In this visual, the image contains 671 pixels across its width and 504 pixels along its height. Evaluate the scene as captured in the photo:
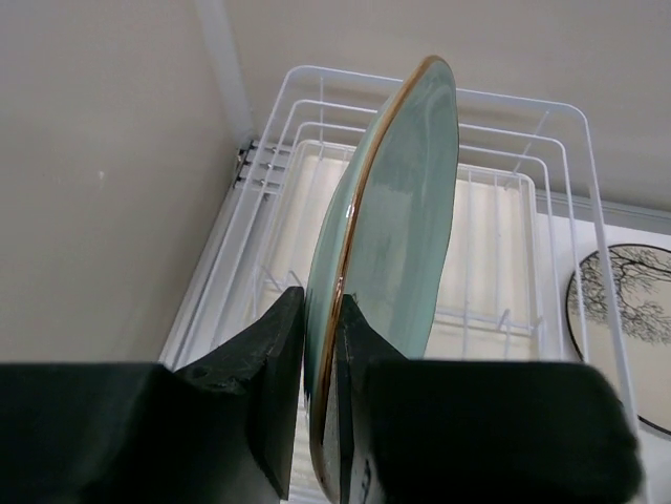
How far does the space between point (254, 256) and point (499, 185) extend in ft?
1.042

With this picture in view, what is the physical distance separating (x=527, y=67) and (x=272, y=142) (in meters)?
0.318

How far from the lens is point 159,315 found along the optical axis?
439 mm

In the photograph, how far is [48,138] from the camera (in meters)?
0.263

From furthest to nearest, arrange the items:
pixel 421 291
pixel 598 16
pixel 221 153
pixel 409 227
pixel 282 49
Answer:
pixel 221 153, pixel 282 49, pixel 598 16, pixel 421 291, pixel 409 227

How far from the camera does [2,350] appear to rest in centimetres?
25.5

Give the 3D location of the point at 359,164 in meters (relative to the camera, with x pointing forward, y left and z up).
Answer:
(0.135, -0.008, 0.030)

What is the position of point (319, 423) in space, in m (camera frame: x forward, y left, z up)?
(0.113, 0.004, -0.046)

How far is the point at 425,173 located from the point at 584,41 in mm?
294

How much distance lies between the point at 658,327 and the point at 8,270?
0.595 meters

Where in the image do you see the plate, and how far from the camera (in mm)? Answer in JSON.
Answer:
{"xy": [404, 210], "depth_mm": 211}

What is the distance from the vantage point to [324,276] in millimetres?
126

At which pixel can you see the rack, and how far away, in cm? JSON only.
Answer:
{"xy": [493, 221], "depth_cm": 49.8}

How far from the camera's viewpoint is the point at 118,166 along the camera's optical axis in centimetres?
33.8

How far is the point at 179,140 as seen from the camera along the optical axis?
0.430 m

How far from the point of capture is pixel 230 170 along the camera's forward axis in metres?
0.565

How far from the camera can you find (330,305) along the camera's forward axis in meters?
0.119

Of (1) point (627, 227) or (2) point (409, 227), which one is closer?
(2) point (409, 227)

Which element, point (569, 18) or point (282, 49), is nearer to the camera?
point (569, 18)
